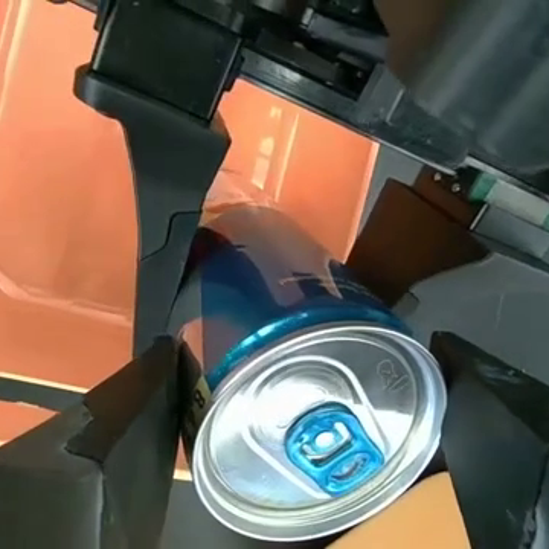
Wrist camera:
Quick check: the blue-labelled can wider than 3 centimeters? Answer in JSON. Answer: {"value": true}
